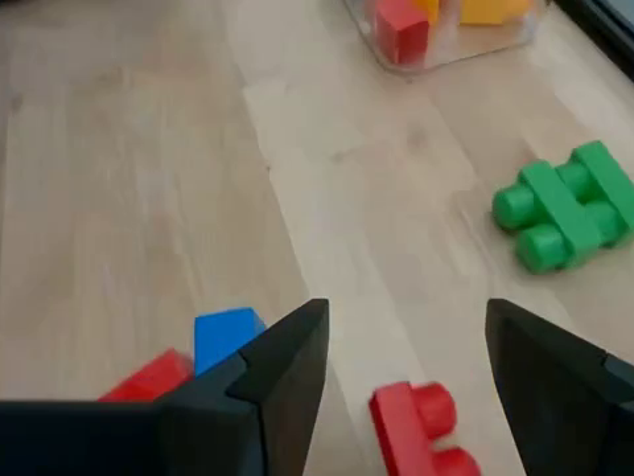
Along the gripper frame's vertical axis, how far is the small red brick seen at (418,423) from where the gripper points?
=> Down by 9.7cm.
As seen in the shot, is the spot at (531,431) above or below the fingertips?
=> Below.
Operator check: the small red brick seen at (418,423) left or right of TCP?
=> Right.
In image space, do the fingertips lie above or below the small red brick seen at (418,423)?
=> Above.
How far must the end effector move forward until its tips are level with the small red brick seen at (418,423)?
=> 6.3cm.
